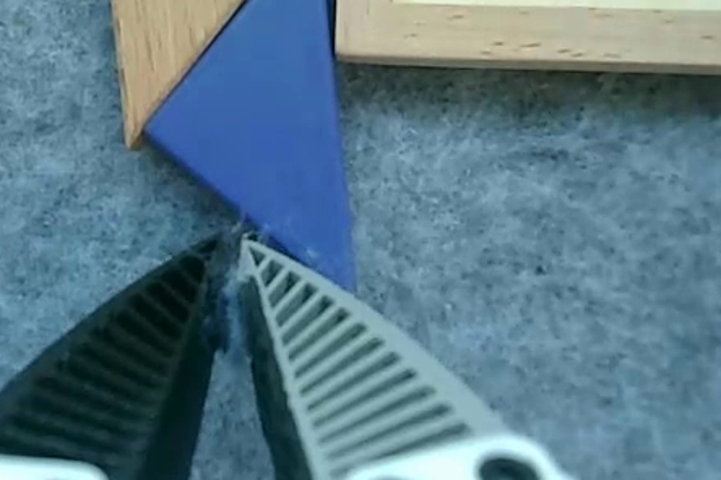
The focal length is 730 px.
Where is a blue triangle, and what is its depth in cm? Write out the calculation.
Location: (249, 120)
Edge pixels: (146, 127), (336, 107)
Size in pixels = √((336 - 146)² + (127 - 107)²) = 191 px
True size ≈ 3.3 cm
Depth = focal length · true size / size in pixels = 730 · 3.3 / 191 = 12.6 cm
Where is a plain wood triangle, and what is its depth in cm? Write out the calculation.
Location: (172, 4)
Edge pixels: (112, 20), (235, 8)
Size in pixels = √((235 - 112)² + (20 - 8)²) = 124 px
True size ≈ 2.2 cm
Depth = focal length · true size / size in pixels = 730 · 2.2 / 124 = 13.0 cm
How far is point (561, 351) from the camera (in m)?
0.13
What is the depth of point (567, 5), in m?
0.13
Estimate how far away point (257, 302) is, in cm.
11.1
